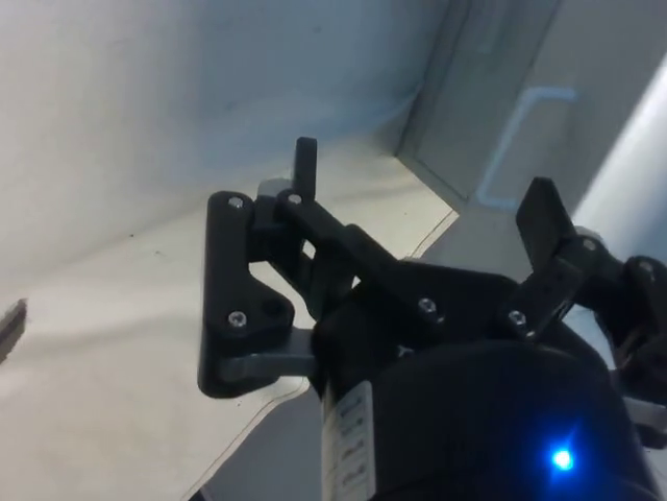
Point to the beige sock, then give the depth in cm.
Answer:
I can't see the beige sock here.
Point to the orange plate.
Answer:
There isn't an orange plate in this view.
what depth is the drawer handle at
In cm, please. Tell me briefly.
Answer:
The drawer handle is at a depth of 52.6cm.
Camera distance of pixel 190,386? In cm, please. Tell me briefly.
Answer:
Relative to the camera, pixel 190,386 sits at a depth of 69.9cm.
